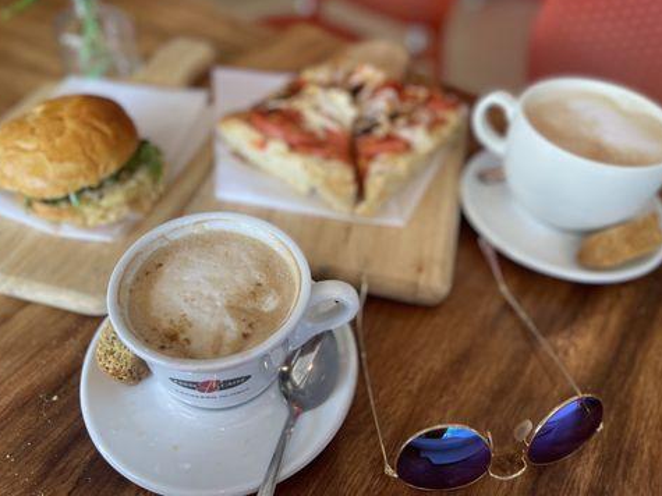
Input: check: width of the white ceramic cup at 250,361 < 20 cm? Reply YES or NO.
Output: YES
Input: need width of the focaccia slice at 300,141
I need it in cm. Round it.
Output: I'd put it at 10 cm.
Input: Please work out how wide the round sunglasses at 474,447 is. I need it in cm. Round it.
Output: I'd say 13 cm.
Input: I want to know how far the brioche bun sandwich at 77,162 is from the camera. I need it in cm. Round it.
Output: I'd say 63 cm.
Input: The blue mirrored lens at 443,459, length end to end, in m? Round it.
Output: I'd put the blue mirrored lens at 443,459 at 0.05 m.
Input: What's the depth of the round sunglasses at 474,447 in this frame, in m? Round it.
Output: The camera is 0.50 m from the round sunglasses at 474,447.
